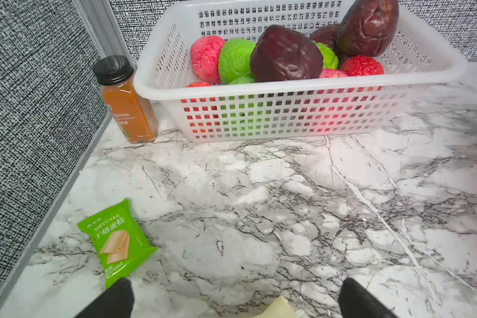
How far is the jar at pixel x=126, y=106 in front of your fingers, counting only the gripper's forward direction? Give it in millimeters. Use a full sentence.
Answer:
Only counting the approach direction, the jar at pixel x=126, y=106 is forward of the fingertip plane by 210 millimeters.
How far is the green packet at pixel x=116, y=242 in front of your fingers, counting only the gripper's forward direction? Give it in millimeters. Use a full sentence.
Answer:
Only counting the approach direction, the green packet at pixel x=116, y=242 is forward of the fingertip plane by 98 millimeters.
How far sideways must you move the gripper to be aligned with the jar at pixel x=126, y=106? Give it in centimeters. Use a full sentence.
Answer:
The lateral move that lines the hand up with the jar at pixel x=126, y=106 is 13.3 centimeters to the left.
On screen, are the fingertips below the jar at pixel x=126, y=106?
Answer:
Yes.
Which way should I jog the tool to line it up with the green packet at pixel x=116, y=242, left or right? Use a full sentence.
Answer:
Relative to my fingers, the green packet at pixel x=116, y=242 is on my left.
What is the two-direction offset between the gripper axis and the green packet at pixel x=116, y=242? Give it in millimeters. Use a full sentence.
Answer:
It's 117 millimeters to the left and 73 millimeters down in the gripper's frame.
